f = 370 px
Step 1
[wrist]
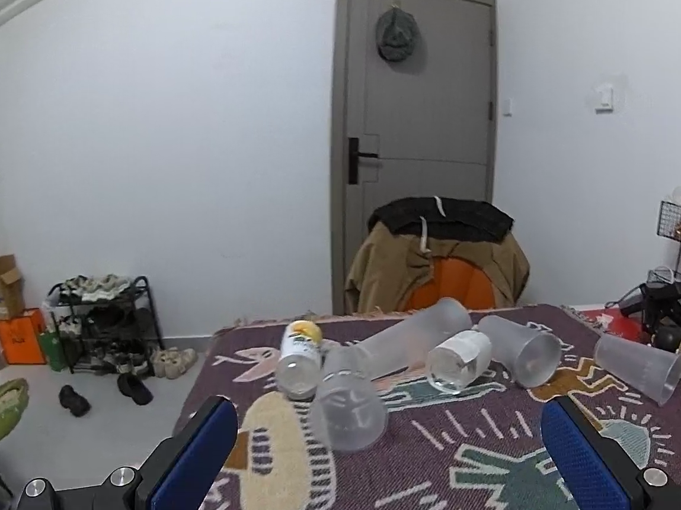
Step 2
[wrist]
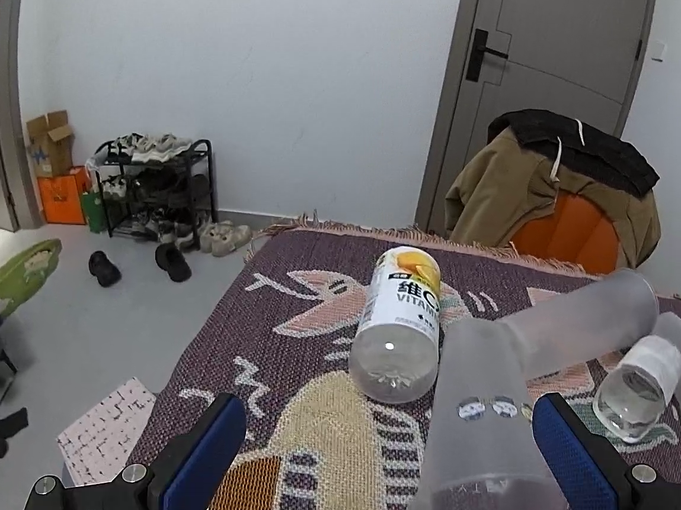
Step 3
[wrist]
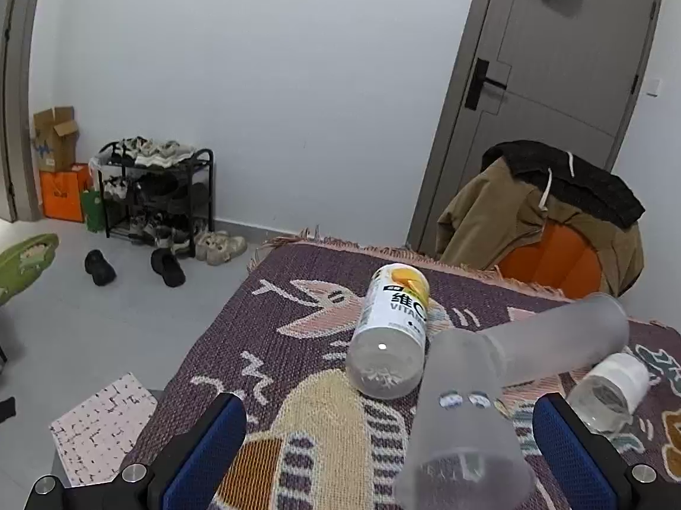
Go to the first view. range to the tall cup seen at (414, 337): 0.545 m
